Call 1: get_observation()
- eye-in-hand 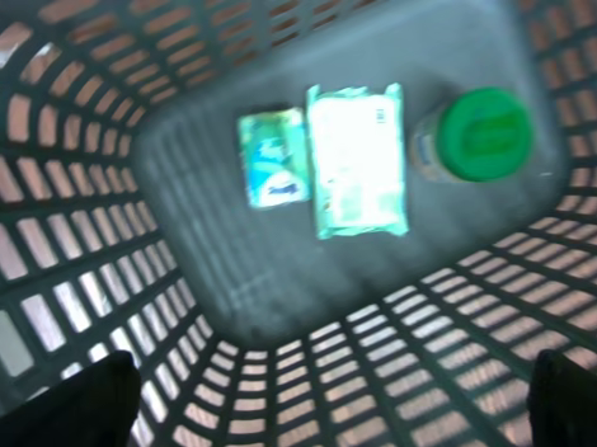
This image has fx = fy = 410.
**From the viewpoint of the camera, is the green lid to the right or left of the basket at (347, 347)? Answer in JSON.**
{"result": "right"}

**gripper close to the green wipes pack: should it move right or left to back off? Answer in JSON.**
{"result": "right"}

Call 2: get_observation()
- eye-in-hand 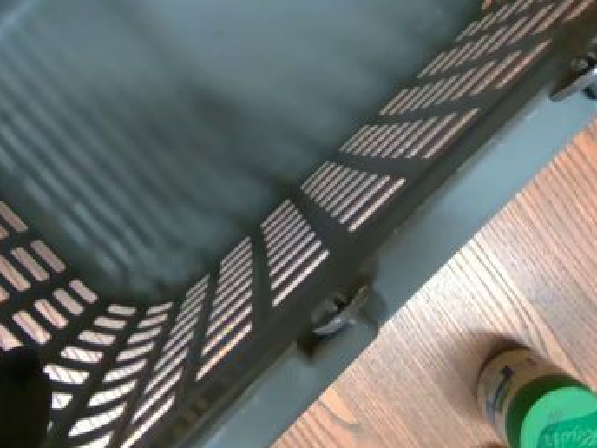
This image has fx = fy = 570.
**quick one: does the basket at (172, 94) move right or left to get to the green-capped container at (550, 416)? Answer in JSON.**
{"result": "right"}

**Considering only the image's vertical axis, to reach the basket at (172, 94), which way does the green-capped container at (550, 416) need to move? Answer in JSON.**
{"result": "up"}

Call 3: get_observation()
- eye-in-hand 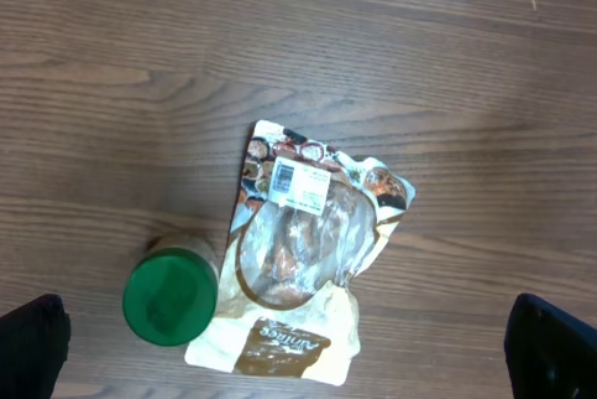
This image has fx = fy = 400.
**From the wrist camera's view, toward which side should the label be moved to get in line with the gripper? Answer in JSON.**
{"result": "left"}

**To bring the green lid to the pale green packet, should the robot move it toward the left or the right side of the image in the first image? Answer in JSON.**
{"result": "left"}

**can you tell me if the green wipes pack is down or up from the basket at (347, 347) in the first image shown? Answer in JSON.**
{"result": "up"}

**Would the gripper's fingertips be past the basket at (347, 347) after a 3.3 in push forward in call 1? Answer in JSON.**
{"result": false}

